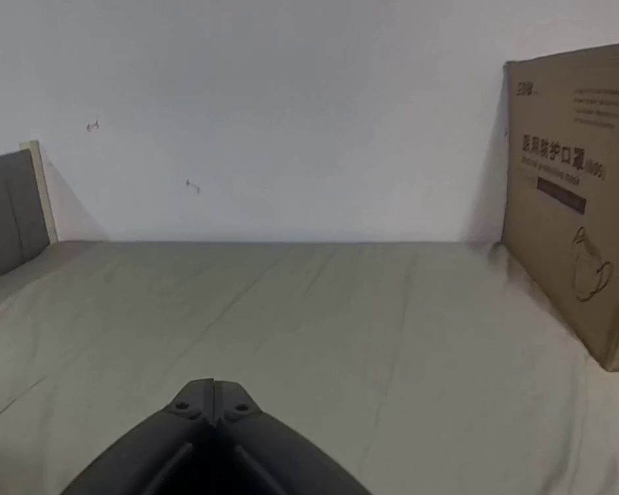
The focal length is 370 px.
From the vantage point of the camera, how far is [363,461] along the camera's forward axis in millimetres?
395

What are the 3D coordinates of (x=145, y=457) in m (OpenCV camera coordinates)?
(-0.032, 0.046, 0.067)

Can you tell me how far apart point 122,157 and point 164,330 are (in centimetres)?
68.2

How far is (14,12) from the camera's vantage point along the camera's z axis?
33.56 inches

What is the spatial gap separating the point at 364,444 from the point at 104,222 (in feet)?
3.593

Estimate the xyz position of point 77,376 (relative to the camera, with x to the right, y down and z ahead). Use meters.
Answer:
(-0.354, 0.214, 0.491)

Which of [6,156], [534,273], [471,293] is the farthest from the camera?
[6,156]

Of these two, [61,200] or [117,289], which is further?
[61,200]

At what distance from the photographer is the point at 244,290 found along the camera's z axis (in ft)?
2.610

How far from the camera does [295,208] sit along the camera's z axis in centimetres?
107.5

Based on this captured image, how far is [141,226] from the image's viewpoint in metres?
1.126

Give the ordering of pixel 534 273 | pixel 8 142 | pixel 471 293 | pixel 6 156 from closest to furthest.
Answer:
pixel 471 293 < pixel 534 273 < pixel 6 156 < pixel 8 142

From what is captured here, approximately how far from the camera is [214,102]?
3.202 ft

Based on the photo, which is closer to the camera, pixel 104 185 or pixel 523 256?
pixel 523 256

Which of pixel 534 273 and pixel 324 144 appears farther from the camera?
pixel 324 144

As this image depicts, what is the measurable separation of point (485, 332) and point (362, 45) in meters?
0.744

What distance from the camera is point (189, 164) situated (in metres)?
1.046

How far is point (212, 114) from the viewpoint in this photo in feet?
3.247

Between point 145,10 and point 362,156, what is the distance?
0.763 metres

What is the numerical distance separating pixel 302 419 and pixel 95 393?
303mm

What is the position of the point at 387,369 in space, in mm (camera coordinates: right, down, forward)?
(123, 183, 552)

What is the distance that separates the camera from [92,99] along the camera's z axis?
3.214 feet

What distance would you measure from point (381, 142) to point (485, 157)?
30.5 cm
